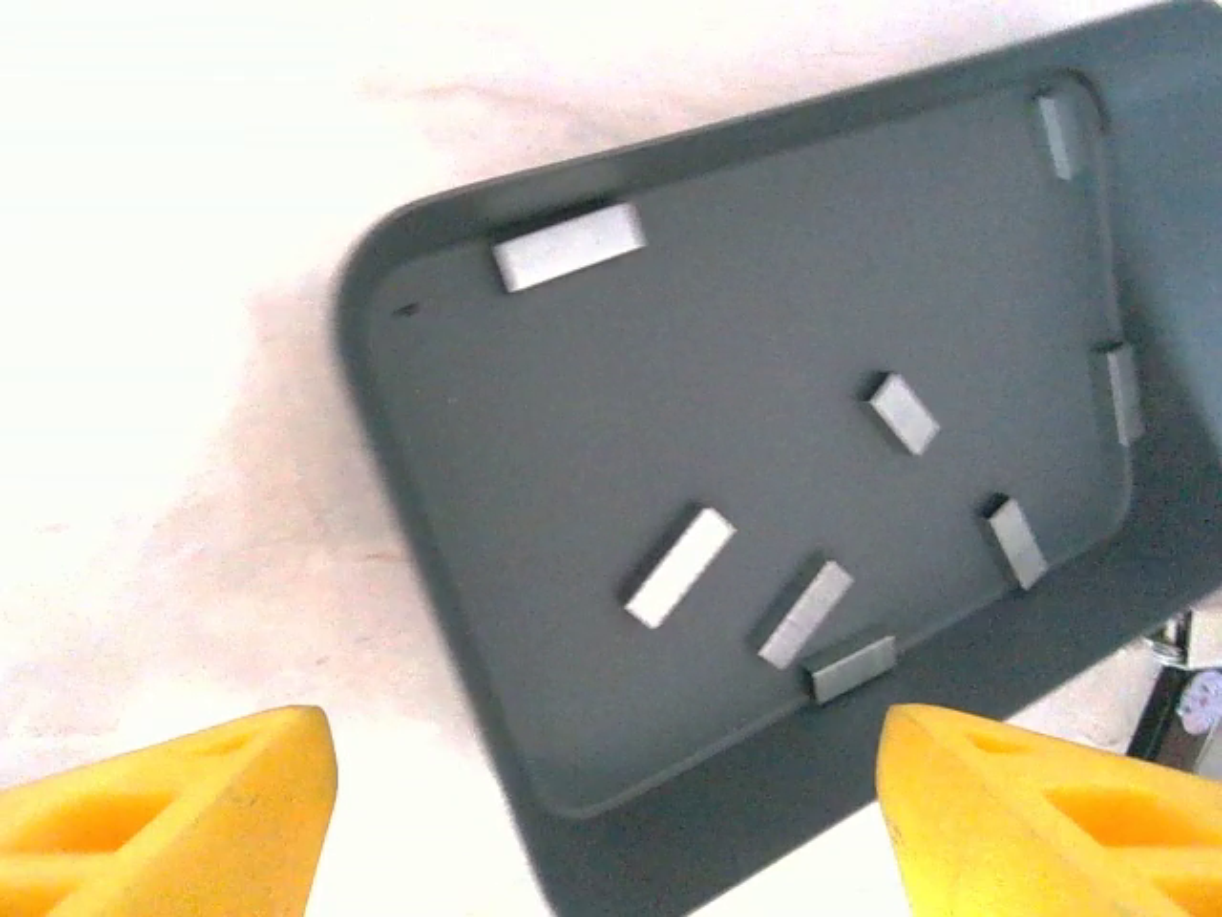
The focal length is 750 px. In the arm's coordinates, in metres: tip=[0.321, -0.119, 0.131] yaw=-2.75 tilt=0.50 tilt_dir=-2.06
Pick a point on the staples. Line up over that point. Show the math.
Staples: pixel (678, 568)
Where the gripper would land: (435, 541)
Gap right in the picture ≈ 0.068 m
Gap up in the picture ≈ -0.014 m
Picture right, in the arm's axes = (cos(yaw), sin(yaw)) = (cos(-2.75), sin(-2.75)) = (-0.924, -0.382)
Picture up, in the arm's axes = (-sin(yaw), cos(yaw)) = (0.382, -0.924)
Move = gap right × picture right + gap up × picture up = 0.068 × (-0.924, -0.382) + (-0.014) × (0.382, -0.924) = (-0.068, -0.013) m
New position = tip + move = (0.321, -0.119) + (-0.068, -0.013) = (0.253, -0.132) m
Length of the move = √((-0.068)² + (-0.013)²) = 0.069 m
Lined up to begin with (within 0.02 m)? 0.069 ≥ 0.02, so no
